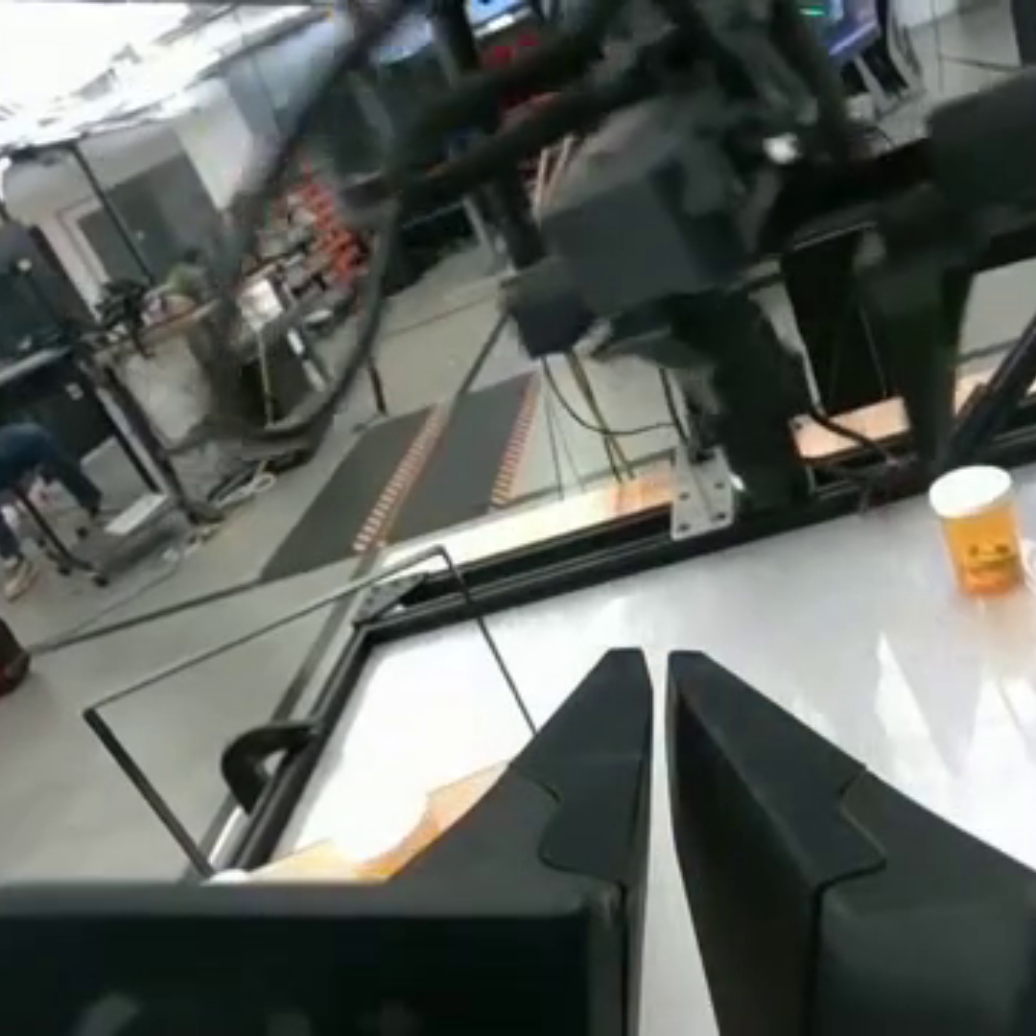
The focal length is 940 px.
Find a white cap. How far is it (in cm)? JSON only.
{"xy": [971, 490], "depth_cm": 54.4}
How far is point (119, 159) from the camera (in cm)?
439.1
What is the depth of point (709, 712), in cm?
8.6
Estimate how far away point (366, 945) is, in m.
0.035
